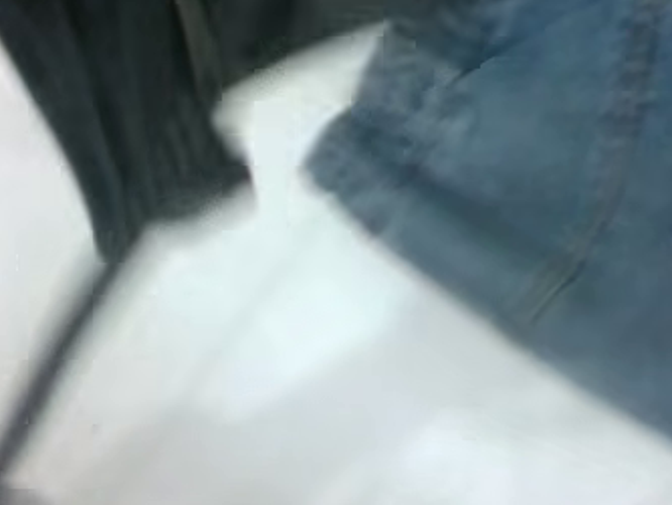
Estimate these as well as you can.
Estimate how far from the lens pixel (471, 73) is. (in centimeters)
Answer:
49.6 centimetres
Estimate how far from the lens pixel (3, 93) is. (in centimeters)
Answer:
75.9 centimetres
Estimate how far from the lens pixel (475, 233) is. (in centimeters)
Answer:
49.1 centimetres
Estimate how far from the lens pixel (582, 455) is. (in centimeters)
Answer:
47.9 centimetres
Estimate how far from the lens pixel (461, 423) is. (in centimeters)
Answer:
51.7 centimetres
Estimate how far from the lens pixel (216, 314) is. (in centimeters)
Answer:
61.7 centimetres
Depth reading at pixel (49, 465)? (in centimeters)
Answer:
69.0 centimetres
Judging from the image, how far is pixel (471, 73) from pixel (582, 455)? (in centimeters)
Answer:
15.8 centimetres
